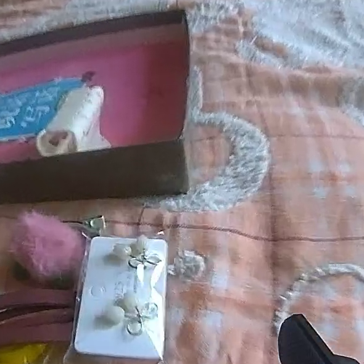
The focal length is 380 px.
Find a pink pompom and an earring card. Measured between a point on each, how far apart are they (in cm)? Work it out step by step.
Pink pompom: pixel (46, 248), depth ≈ 19.2 cm
Earring card: pixel (126, 302), depth ≈ 17.3 cm
Offset in the image plane ≈ 4.8 cm
Depth offset = 19.2 - 17.3 = 1.9 cm
Distance = √(offset in the image plane² + depth offset²) = √(4.8² + 1.9²) = 5.2 cm
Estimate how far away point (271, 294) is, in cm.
17.3
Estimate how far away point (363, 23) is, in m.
0.34
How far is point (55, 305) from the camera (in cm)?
18.2
